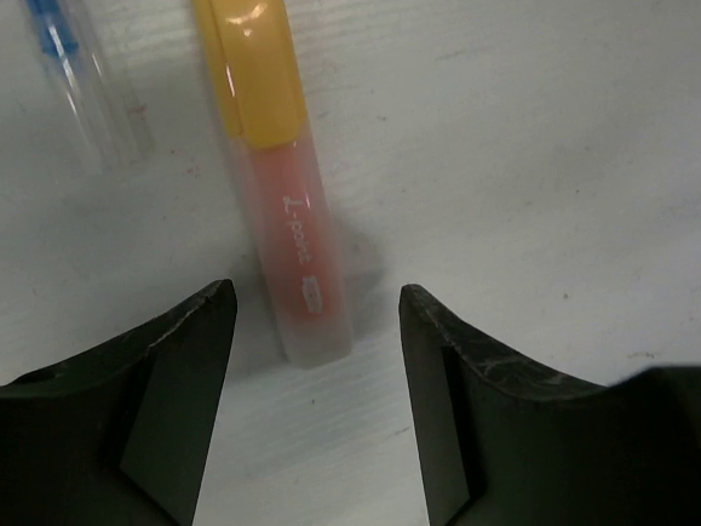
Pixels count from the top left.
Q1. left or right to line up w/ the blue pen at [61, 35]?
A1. left

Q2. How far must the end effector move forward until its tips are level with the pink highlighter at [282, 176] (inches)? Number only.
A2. 0.6

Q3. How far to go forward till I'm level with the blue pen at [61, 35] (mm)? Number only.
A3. 32

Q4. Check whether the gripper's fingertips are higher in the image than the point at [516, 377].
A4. yes

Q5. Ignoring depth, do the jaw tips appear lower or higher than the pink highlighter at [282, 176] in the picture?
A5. lower

